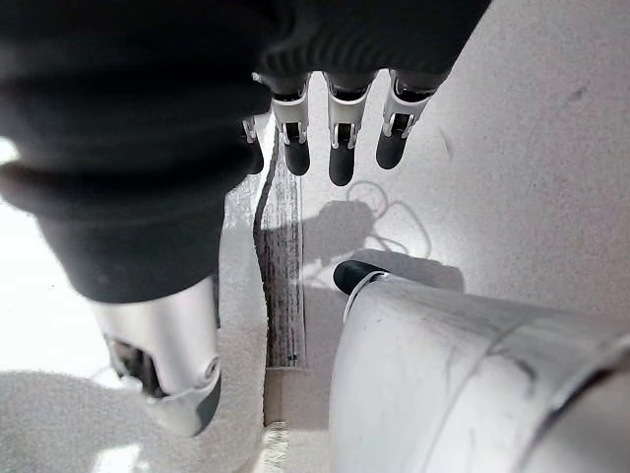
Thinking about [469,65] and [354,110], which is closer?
[354,110]

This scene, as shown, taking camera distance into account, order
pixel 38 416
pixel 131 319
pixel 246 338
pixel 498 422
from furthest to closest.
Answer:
pixel 246 338, pixel 38 416, pixel 498 422, pixel 131 319

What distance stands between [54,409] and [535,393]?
40.8 centimetres

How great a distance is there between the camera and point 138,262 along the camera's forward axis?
0.064m

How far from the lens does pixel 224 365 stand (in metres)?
0.416

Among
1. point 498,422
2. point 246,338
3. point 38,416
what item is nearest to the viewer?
point 498,422

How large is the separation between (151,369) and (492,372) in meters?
0.137

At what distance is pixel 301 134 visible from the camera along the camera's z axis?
16.2 centimetres

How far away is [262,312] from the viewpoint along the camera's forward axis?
0.481 meters

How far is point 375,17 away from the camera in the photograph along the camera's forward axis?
0.065 metres

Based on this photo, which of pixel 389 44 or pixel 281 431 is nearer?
pixel 389 44

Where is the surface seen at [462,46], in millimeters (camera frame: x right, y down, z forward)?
(41, -52, 80)

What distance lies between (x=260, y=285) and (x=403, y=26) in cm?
44.6

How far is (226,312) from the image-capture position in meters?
0.413

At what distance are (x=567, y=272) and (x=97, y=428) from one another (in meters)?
0.699

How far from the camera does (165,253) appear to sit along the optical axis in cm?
6.6

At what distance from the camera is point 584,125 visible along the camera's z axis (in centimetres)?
50.7

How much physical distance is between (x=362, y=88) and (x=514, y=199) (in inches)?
19.98

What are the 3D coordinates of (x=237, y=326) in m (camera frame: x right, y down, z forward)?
(-0.087, 0.105, 0.430)

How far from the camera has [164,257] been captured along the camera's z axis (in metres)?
0.066

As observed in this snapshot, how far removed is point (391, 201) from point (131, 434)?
1.620 ft

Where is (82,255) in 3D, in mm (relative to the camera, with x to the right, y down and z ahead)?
(-43, 1, 61)

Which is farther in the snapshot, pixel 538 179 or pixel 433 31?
pixel 538 179
